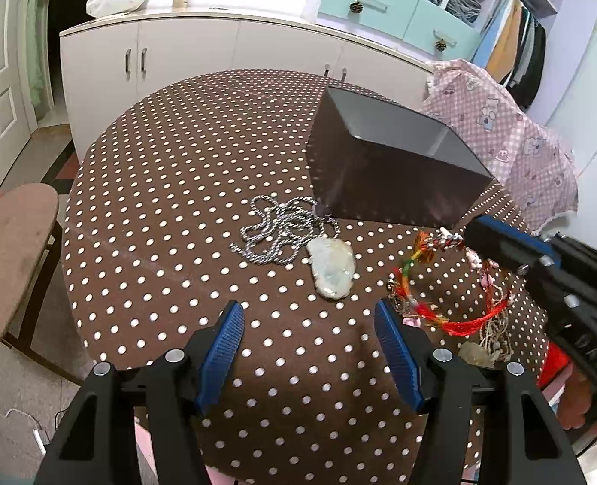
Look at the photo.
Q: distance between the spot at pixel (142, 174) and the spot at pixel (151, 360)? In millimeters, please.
139

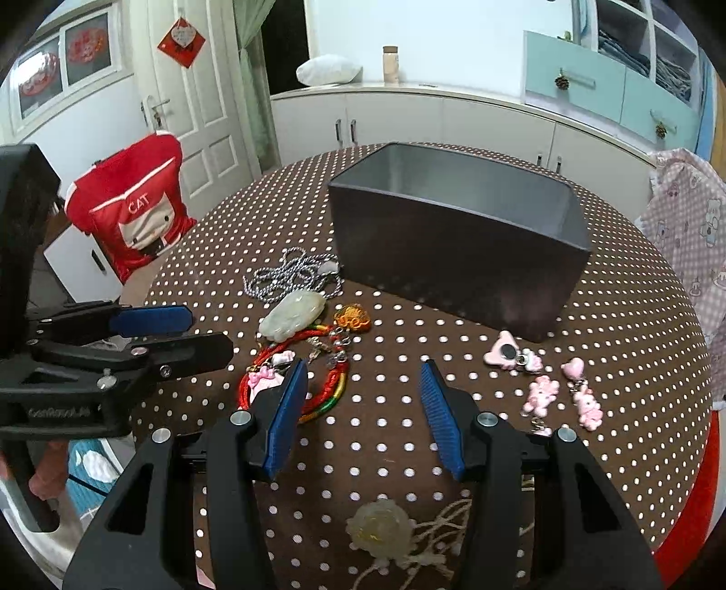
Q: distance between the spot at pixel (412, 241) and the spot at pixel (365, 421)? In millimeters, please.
91

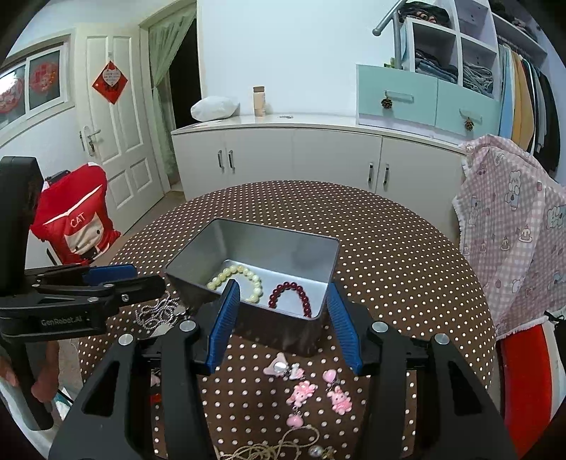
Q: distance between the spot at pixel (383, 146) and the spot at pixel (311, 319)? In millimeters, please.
864

